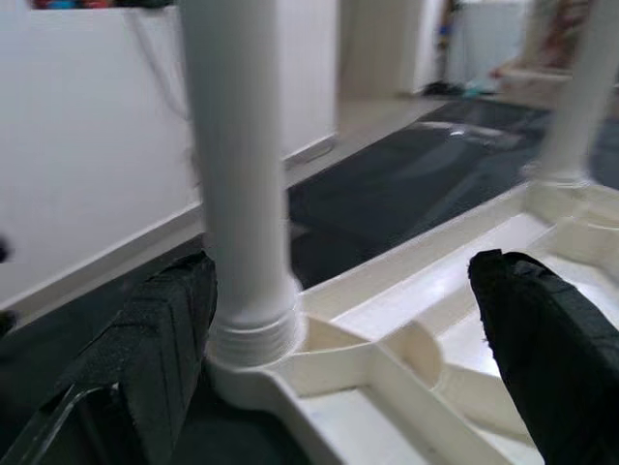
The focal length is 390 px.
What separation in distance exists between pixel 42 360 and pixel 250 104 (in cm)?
20.3

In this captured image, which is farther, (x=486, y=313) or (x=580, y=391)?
(x=486, y=313)

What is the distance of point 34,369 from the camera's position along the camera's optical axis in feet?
0.747

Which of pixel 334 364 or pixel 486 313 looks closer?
pixel 486 313

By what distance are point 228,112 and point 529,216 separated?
1.023 feet

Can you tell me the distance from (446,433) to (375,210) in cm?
23.5

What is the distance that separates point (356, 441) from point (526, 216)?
0.272m

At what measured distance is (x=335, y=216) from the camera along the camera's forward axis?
0.379 m

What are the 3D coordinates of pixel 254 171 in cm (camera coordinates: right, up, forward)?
(-2.4, 2.4, 16.7)

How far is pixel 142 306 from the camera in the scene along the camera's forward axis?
0.243 feet

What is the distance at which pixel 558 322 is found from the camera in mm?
70

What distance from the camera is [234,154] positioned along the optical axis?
0.161 meters

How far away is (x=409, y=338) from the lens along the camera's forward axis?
23.7cm

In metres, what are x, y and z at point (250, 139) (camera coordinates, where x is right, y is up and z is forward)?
(-0.025, 0.036, 0.160)

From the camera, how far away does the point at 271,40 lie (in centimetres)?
15.0

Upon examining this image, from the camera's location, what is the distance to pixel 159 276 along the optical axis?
87mm

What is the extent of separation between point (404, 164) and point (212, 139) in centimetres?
36.5

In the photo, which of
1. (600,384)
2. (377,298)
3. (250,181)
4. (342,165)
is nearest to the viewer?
(600,384)

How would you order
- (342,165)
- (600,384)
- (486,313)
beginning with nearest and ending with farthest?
1. (600,384)
2. (486,313)
3. (342,165)

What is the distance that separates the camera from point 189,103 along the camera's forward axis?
159 mm

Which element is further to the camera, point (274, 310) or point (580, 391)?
point (274, 310)

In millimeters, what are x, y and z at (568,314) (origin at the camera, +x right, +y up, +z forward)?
(46, -15, 70)

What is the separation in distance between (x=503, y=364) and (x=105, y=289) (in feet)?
0.914
